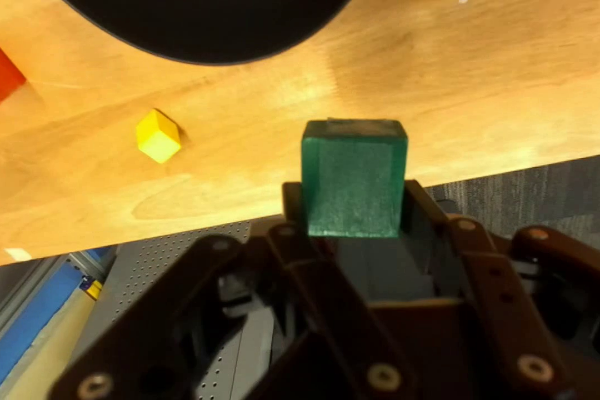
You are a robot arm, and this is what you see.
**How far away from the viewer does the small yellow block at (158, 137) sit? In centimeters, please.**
The range from the camera to the small yellow block at (158, 137) is 30.0 centimeters.

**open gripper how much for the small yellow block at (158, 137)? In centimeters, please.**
For the small yellow block at (158, 137), the width is 3.6 centimeters.

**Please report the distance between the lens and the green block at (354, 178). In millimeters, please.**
In camera coordinates, the green block at (354, 178) has a depth of 144 millimeters.

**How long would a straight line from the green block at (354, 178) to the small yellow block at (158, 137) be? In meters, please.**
distance from the green block at (354, 178) to the small yellow block at (158, 137) is roughly 0.203 meters

